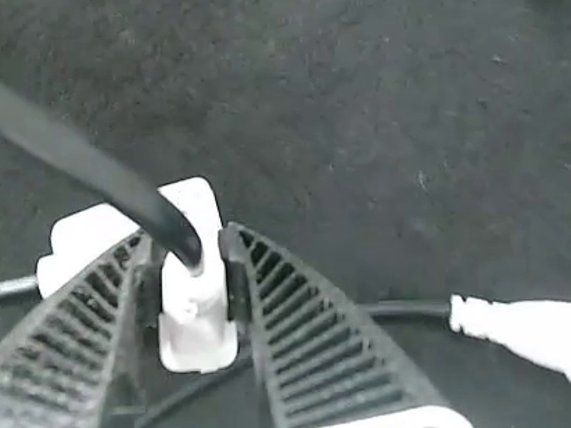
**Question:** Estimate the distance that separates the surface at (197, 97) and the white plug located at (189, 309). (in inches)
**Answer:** Approx. 4.2 in

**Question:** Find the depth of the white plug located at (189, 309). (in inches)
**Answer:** Approx. 4.7 in

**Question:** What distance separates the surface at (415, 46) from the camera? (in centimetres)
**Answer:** Approx. 21.8 cm

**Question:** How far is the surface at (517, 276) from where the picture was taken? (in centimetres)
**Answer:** Approx. 20.1 cm

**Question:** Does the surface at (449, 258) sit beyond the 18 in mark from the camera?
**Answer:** Nope

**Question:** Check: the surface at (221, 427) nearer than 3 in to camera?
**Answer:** Nope

